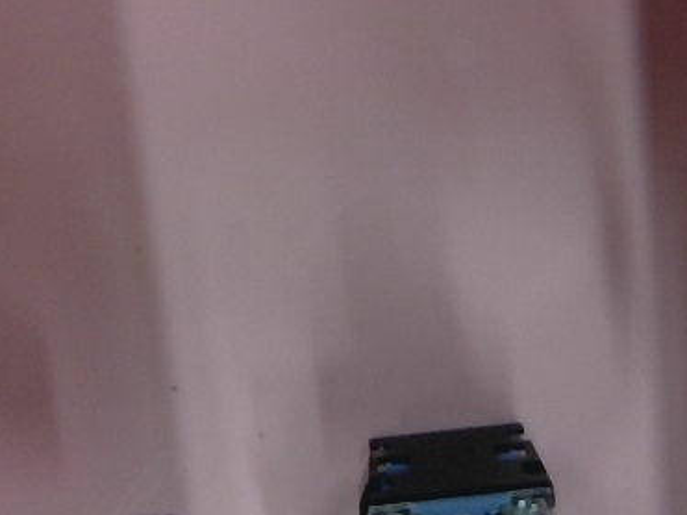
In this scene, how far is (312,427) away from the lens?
17.8 centimetres

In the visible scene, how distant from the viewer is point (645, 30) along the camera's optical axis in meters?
0.16

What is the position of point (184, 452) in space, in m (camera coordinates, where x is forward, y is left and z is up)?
(0.180, 0.033, -0.040)

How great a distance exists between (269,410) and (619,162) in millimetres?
86

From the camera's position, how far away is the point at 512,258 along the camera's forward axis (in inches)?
6.66

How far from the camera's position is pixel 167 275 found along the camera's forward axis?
0.564ft

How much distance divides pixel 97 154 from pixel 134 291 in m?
0.03

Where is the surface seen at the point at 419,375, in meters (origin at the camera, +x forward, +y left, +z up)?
(0.175, -0.015, -0.024)

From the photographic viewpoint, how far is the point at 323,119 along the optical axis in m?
0.17

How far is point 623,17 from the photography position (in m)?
0.16

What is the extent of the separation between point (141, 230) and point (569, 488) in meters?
0.10

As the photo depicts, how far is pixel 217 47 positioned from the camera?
162 millimetres

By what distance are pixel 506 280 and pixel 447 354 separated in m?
0.02

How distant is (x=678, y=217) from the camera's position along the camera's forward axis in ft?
0.55

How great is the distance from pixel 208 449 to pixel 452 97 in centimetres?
8.7

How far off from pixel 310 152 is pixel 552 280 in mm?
54

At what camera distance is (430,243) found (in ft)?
0.56

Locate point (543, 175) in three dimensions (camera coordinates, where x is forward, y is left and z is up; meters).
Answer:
(0.166, -0.039, 0.016)
